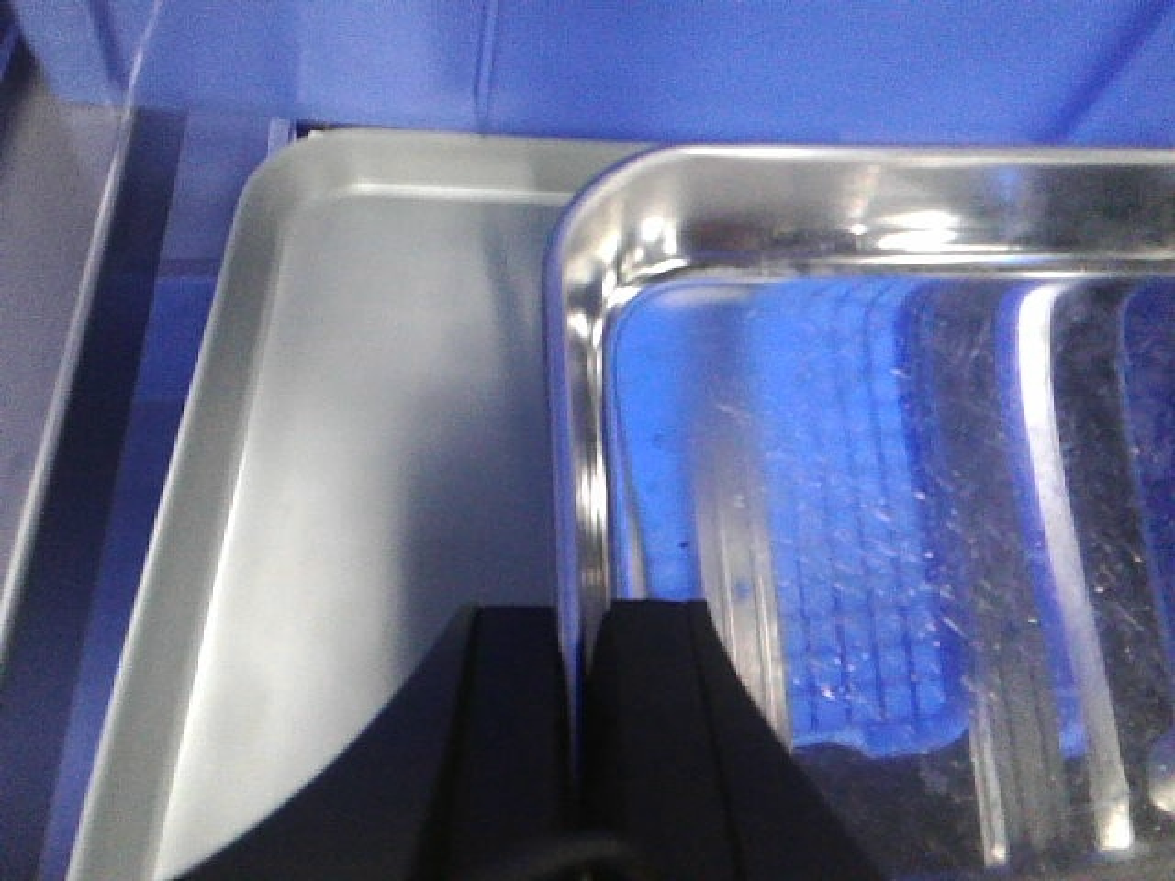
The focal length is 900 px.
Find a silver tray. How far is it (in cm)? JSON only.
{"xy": [863, 402], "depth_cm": 21.2}
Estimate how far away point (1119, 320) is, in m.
0.233
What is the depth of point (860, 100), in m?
0.243
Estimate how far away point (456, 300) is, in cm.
24.6
